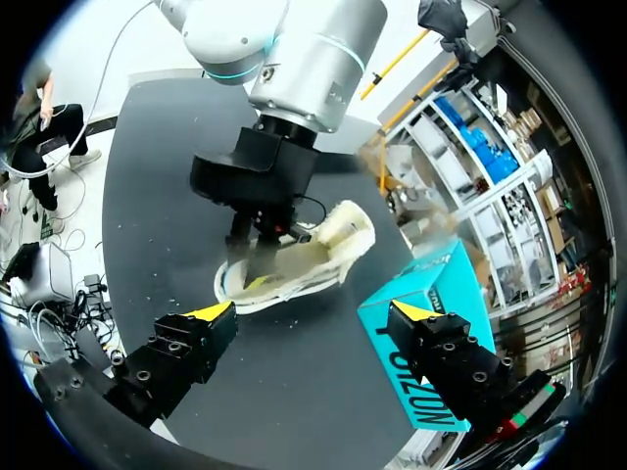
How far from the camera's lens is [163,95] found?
0.351 meters

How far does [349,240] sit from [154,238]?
29.9 cm

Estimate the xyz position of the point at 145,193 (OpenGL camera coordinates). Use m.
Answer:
(-0.285, 0.067, -0.259)

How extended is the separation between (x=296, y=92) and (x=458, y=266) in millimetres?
539

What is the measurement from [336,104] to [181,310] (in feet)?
1.004

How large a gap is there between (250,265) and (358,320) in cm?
24.3

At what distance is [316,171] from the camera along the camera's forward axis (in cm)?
49.9

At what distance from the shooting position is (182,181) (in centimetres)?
30.6

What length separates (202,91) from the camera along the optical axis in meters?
0.426

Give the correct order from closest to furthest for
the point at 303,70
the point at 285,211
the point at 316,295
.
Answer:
the point at 303,70 → the point at 285,211 → the point at 316,295

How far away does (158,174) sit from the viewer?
0.930 feet

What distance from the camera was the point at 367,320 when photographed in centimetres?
35.7

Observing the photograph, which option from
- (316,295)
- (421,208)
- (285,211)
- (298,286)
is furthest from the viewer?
(421,208)

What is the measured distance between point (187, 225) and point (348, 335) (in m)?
0.333

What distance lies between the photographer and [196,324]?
0.233ft

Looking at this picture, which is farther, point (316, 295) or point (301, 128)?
point (316, 295)

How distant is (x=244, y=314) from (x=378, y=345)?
256 mm

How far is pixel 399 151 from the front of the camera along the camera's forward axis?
2260 mm

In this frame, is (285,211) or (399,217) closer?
(285,211)

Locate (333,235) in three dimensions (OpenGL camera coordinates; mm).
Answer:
(29, -4, -317)

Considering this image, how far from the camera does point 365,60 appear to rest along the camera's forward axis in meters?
0.148

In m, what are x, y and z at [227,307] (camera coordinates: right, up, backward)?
(-0.048, -0.041, -0.102)

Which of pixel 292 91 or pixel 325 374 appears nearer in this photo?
pixel 292 91
